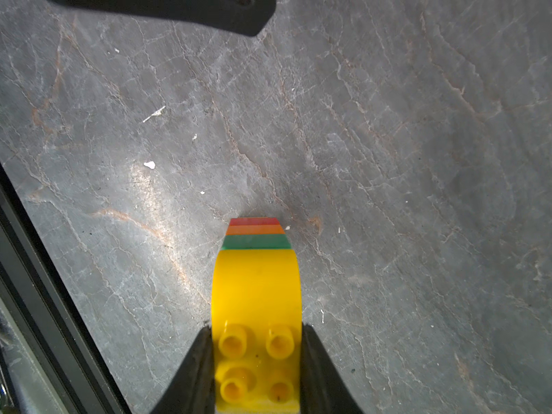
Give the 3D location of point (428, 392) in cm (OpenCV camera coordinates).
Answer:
(17.6, 20.1, 28.6)

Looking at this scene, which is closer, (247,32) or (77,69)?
(247,32)

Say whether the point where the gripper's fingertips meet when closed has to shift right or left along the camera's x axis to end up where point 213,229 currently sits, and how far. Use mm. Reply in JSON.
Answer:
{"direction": "left", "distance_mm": 57}

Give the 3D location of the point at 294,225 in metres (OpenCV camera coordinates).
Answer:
(0.017, 0.018, 0.238)

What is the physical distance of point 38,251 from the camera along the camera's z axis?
0.712 feet

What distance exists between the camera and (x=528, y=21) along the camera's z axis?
0.227 m

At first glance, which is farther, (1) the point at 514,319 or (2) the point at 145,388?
(1) the point at 514,319

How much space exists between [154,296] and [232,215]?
11.8 cm

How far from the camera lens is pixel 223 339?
0.076 meters

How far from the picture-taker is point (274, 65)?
21.2cm

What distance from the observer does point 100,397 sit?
0.816 feet

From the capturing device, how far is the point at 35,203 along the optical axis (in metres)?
0.210

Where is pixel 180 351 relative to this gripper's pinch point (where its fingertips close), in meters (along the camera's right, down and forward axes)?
(-0.100, 0.099, 0.155)

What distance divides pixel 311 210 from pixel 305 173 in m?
0.035

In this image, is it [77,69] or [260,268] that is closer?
[260,268]

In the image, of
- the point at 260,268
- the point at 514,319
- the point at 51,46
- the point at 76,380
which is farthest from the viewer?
the point at 514,319

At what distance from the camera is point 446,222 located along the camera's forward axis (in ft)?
0.829

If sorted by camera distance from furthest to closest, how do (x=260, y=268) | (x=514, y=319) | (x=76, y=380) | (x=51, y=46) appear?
(x=514, y=319), (x=76, y=380), (x=51, y=46), (x=260, y=268)

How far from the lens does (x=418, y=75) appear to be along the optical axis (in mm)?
226

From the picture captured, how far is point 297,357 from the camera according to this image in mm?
81

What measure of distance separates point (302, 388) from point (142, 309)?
0.224 meters

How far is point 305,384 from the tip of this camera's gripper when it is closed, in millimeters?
25

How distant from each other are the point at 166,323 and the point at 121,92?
0.730 ft

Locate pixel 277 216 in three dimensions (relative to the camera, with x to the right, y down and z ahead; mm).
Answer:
(1, 9, 235)

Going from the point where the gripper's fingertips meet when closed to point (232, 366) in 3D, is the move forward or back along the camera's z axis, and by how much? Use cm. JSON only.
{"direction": "back", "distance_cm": 1.7}

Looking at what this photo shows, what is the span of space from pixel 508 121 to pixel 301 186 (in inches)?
8.05

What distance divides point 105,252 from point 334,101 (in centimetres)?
26.7
